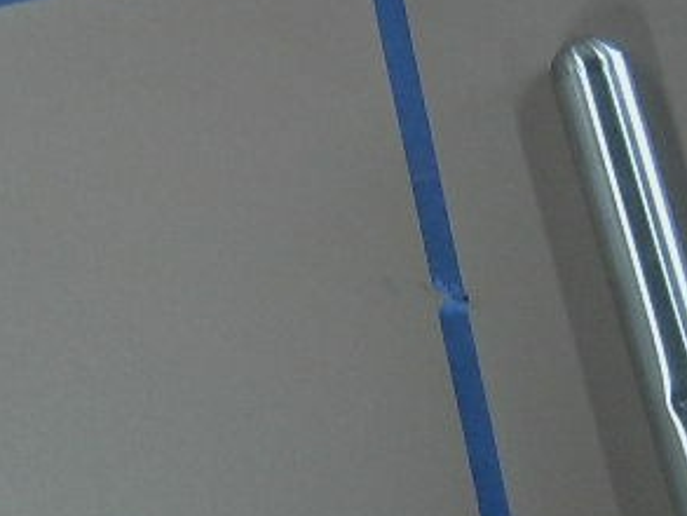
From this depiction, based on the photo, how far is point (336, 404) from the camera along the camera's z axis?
38.3 cm

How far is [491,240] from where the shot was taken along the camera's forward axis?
37.2 cm

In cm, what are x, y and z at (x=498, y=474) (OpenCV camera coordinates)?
(5.2, 7.3, 38.3)

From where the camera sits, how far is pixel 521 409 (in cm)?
38.0

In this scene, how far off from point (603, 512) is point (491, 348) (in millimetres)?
67

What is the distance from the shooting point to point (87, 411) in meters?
0.387

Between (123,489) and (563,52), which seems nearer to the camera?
(563,52)

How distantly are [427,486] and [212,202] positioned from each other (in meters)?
0.122

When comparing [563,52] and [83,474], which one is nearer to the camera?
[563,52]

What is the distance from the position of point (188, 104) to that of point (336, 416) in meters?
0.119

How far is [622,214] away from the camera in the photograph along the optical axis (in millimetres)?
362

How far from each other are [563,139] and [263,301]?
0.115 metres

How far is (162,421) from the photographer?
386mm

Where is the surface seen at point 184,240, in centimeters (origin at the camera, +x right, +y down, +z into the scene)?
(-5.5, -0.6, 37.7)

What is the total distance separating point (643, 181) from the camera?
0.355 meters

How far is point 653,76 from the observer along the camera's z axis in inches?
14.27

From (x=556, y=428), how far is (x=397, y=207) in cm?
9.2

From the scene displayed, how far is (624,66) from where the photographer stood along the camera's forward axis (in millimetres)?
358

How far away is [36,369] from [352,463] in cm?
11.6

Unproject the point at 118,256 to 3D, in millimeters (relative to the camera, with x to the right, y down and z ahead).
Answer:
(-79, 0, 379)
